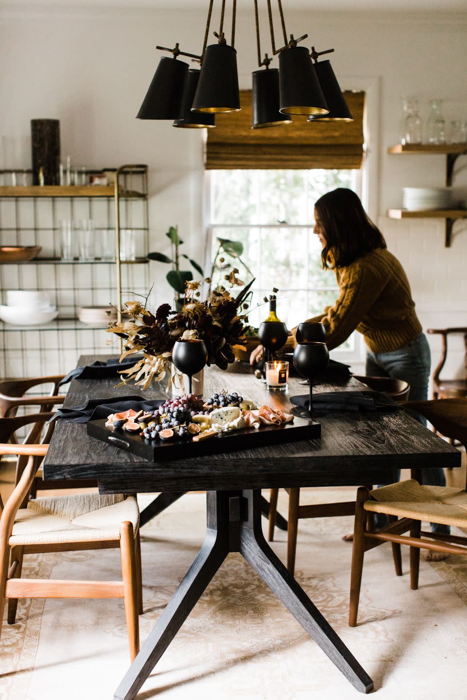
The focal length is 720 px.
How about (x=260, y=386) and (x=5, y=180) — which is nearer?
(x=260, y=386)

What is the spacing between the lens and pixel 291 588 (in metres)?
2.17

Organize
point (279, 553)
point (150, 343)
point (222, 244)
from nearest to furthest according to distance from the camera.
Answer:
point (150, 343) → point (279, 553) → point (222, 244)

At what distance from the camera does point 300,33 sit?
15.3 ft

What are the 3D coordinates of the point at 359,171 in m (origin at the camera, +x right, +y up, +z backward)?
(0.85, 1.21, -4.91)

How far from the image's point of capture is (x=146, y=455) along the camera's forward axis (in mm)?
1785

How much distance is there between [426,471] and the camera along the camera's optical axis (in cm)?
303

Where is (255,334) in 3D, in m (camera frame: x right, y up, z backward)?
(0.11, 0.08, -3.84)

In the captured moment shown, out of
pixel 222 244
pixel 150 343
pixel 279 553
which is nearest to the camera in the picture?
pixel 150 343

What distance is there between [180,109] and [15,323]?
7.96 ft

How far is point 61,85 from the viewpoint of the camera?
4.61 metres

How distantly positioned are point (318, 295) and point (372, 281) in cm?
201

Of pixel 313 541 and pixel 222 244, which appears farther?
pixel 222 244

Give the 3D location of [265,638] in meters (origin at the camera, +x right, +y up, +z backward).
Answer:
(0.11, -0.97, -2.43)

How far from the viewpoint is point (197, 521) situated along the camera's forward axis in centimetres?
346

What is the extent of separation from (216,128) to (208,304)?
2558 mm

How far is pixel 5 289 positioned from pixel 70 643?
290 centimetres

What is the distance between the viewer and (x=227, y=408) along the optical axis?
6.49 feet

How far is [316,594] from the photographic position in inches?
108

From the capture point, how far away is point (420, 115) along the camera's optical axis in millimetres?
4793

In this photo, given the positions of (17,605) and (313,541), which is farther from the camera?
(313,541)

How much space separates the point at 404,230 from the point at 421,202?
264 millimetres

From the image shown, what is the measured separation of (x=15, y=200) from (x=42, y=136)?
472 millimetres
